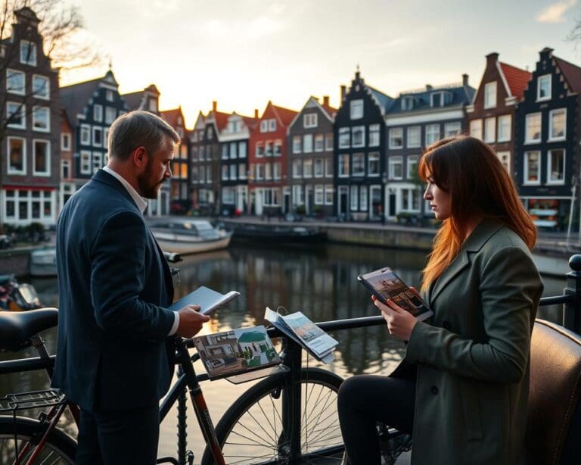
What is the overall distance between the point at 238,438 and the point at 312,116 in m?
35.7

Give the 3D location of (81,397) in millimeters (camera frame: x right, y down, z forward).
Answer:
(-605, 476, 1606)

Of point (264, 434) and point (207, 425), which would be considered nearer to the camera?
point (207, 425)

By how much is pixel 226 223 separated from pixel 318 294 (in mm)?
20551

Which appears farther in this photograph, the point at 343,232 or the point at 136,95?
the point at 136,95

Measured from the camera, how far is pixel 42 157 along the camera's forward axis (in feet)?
95.9

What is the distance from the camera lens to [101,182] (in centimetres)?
165

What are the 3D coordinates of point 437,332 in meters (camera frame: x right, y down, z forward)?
(0.44, 0.30, 1.66)

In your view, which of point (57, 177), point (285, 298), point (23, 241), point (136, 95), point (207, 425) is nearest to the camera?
point (207, 425)

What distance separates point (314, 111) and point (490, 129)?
1348 cm

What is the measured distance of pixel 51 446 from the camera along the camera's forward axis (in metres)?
1.80

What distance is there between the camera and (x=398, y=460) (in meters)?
2.46

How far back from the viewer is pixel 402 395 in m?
1.87

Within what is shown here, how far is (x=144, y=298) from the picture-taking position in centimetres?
168

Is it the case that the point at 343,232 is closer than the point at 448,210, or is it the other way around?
the point at 448,210

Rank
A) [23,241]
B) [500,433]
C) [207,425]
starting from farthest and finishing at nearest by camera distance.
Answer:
[23,241], [207,425], [500,433]

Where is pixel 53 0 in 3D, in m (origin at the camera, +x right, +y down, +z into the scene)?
(-7.26, -7.10, 17.02)

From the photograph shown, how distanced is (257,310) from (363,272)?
723 centimetres

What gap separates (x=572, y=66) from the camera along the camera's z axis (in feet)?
94.4

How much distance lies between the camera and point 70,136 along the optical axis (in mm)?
36625

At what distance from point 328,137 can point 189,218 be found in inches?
448

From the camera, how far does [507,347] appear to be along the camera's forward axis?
1544mm

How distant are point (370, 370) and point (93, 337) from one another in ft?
25.2
